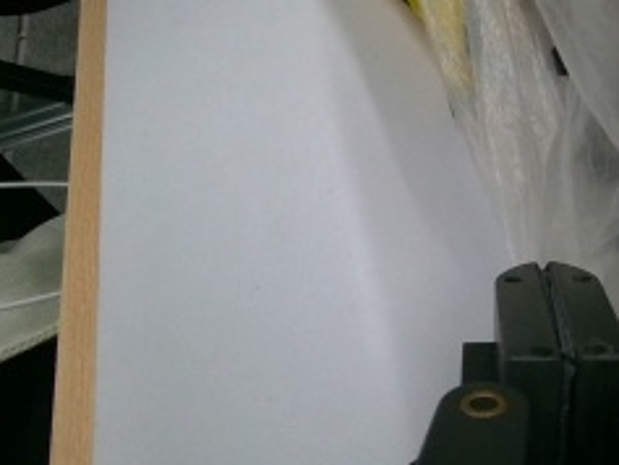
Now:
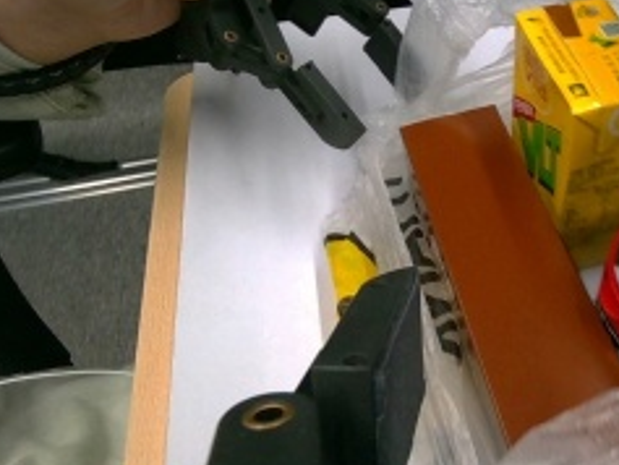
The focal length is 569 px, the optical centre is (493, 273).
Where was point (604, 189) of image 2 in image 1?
out of view
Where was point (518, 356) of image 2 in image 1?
out of view
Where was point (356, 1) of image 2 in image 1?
out of view
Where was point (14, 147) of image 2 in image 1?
out of view
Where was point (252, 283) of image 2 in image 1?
out of view
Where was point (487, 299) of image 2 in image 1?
out of view
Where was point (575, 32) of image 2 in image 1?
out of view
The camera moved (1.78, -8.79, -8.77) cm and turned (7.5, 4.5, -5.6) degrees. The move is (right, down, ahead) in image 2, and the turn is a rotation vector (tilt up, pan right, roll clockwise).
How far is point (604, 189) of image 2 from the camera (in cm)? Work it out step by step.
In image 1: out of view, so can't triangulate
Depth by eye ≈ 23.7 cm
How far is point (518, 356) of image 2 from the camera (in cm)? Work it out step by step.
In image 1: out of view, so can't triangulate
Depth by eye ≈ 20.6 cm
